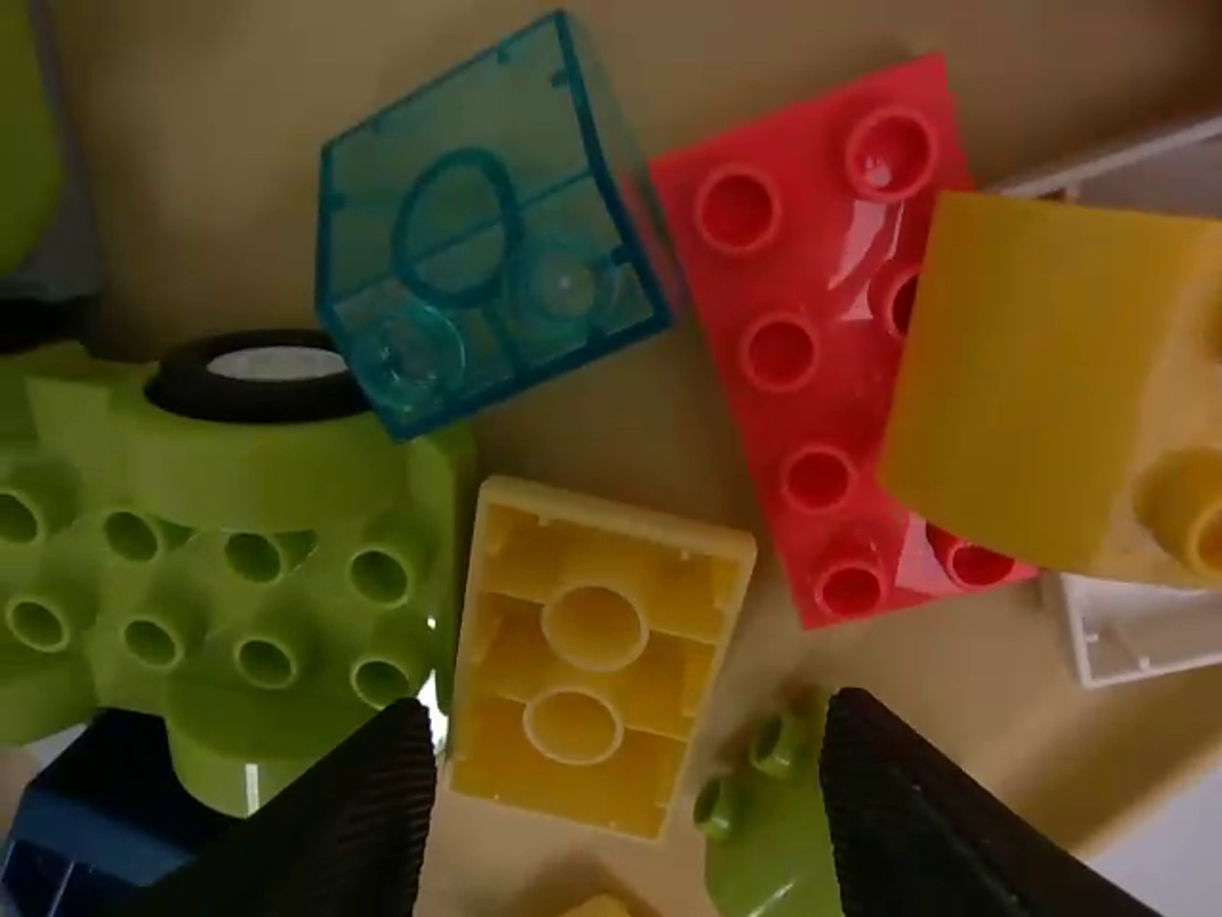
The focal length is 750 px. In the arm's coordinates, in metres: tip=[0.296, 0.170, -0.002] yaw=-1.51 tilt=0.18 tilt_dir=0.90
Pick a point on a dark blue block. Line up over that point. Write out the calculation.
Dark blue block: at (113, 788)
Going straight down, the gripper lands at: (631, 736)
Error right in the image ~ -0.069 m
Error up in the image ~ -0.009 m
Image right, in the arm's axes = (cos(yaw), sin(yaw)) = (cos(-1.51), sin(-1.51)) = (0.061, -0.998)
Image up, in the arm's axes = (-sin(yaw), cos(yaw)) = (0.998, 0.061)
Move = error right * image right + error up * image up = -0.069 * (0.061, -0.998) + (-0.009) * (0.998, 0.061) = (-0.013, 0.068) m
New position = tip + move = (0.296, 0.170) + (-0.013, 0.068) = (0.283, 0.238) m
Distance to move = sqrt((-0.013)**2 + 0.068**2) = 0.069 m
Lined up to begin with (within 0.02 m)? 0.069 >= 0.02, so no
